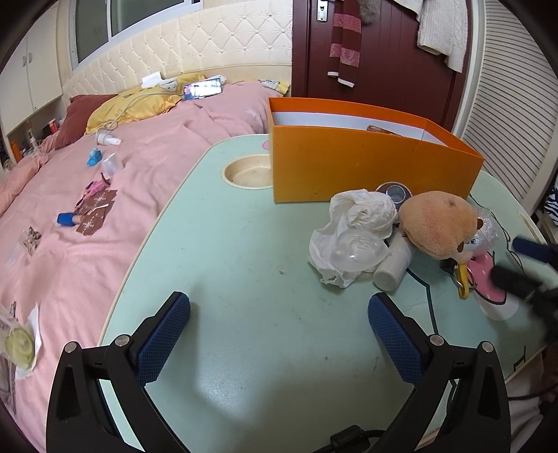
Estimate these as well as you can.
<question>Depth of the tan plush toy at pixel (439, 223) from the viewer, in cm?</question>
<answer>Depth: 9.6 centimeters.</answer>
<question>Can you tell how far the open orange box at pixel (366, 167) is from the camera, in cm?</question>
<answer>I'd estimate 15.6 centimeters.</answer>
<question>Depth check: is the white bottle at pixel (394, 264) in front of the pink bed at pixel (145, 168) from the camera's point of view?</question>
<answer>Yes</answer>
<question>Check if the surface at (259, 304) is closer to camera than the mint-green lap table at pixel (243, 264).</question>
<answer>Yes</answer>
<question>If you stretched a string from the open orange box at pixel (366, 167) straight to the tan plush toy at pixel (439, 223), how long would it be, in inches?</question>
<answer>roughly 3.1 inches</answer>
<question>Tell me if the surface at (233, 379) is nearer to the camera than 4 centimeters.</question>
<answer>No</answer>
